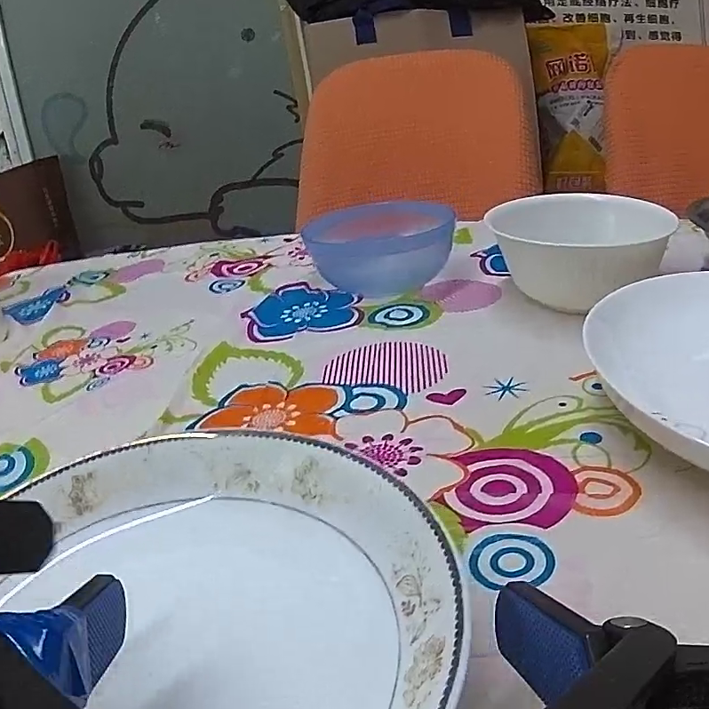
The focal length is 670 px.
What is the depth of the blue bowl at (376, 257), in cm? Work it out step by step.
Real size ≈ 8.6 cm
Opposite edges: (312, 258), (453, 241)
Size in pixels = √((453 - 312)² + (258 - 241)²) = 142 px
Depth = focal length × real size / size in pixels = 670 × 8.6 / 142 = 40.6 cm
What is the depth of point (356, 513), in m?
0.179
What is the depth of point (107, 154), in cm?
160.4
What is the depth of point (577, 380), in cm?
28.9
